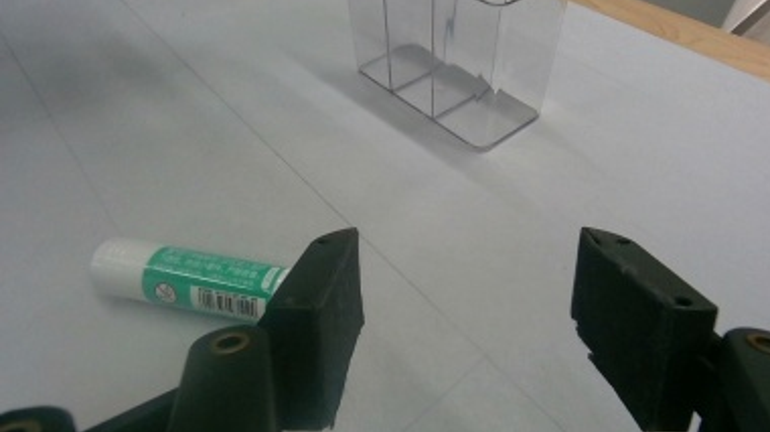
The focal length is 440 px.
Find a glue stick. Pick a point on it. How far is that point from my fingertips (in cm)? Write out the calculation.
Where the fingertips would meet: pixel (463, 270), depth ≈ 11.2 cm
Glue stick: pixel (146, 272), depth ≈ 17.7 cm
Forward = object depth − fingertip depth = 17.7 − 11.2 = 6.5 cm
Right of the fingertips ≈ -12.3 cm
Down from the fingertips ≈ 0.6 cm
Straight-line distance = √(forward² + right² + down²) = √(6.5² + (-12.3)² + 0.6²) = 13.9 cm
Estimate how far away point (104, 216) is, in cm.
22.9
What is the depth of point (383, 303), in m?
0.196
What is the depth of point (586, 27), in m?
0.360
